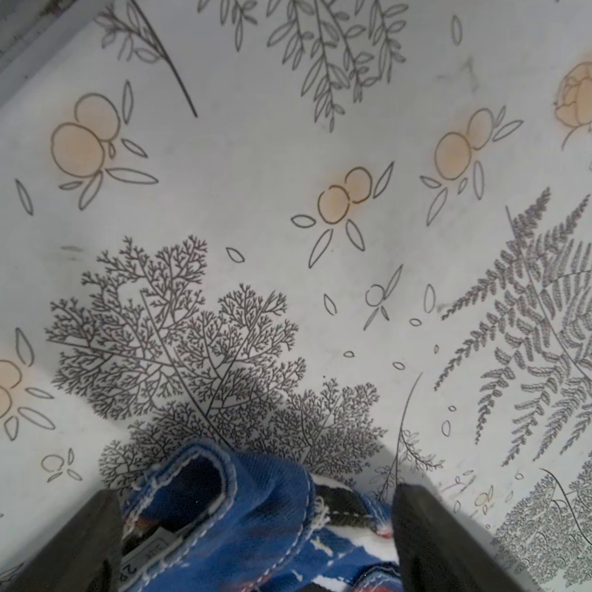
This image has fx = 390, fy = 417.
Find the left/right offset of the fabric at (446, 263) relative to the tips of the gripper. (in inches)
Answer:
right: 2.5 in
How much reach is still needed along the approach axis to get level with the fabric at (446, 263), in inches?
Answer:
2.1 in
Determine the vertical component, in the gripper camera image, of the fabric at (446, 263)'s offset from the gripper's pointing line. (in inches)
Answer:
up: 1.4 in
